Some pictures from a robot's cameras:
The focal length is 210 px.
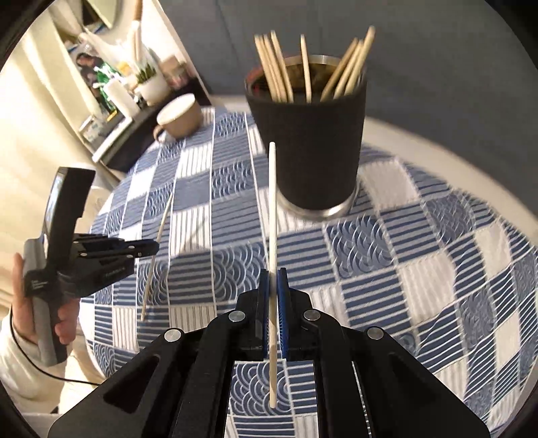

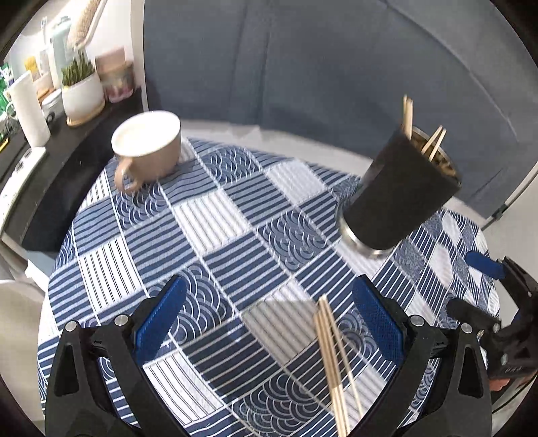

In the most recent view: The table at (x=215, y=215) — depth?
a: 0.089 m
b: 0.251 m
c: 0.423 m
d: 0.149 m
b: 0.251 m
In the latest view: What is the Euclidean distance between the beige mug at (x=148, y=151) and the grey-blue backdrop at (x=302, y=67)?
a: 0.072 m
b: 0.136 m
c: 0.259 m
c: 0.259 m
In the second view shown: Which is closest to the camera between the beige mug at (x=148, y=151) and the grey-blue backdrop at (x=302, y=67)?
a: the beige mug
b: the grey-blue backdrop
a: the beige mug
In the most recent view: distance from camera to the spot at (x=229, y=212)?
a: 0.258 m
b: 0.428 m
a: 0.258 m
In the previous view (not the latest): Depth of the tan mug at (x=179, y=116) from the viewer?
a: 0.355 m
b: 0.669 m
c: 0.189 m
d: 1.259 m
a: 0.355 m
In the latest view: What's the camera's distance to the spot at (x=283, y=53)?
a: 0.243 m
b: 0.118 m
a: 0.243 m
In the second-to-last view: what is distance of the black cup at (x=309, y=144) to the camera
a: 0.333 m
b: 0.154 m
b: 0.154 m
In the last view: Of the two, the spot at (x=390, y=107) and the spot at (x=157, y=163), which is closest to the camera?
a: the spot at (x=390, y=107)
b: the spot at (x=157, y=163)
b: the spot at (x=157, y=163)
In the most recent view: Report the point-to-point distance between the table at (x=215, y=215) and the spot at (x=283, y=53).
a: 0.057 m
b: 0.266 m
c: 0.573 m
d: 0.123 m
b: 0.266 m
